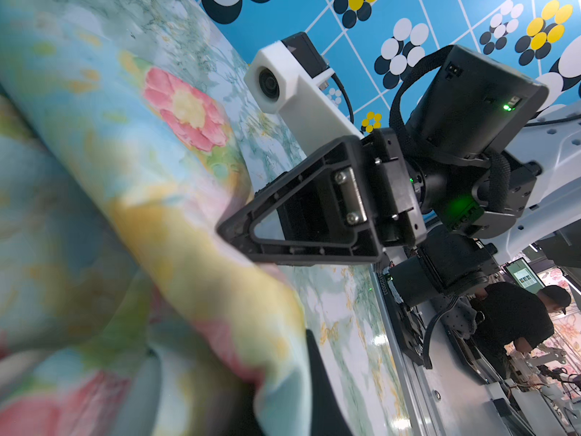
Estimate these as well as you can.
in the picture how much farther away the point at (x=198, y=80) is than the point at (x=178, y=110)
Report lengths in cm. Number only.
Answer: 14.3
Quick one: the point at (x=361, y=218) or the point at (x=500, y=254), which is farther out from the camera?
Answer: point at (x=500, y=254)
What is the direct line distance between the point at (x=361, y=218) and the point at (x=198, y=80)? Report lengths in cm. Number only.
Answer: 24.3
